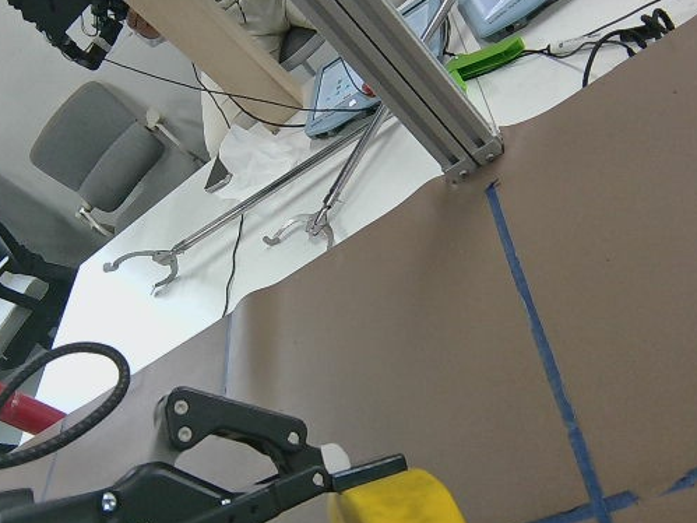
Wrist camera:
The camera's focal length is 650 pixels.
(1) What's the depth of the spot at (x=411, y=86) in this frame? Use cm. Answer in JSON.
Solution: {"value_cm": 62.1}
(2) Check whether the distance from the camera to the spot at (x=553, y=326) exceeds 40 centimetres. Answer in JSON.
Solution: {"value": true}
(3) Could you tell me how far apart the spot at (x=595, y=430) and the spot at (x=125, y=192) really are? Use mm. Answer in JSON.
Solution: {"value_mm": 2560}
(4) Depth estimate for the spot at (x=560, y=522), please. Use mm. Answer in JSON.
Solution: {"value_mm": 449}
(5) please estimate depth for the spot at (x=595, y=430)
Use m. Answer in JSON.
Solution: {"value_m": 0.467}
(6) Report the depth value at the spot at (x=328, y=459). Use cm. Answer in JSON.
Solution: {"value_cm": 29.0}
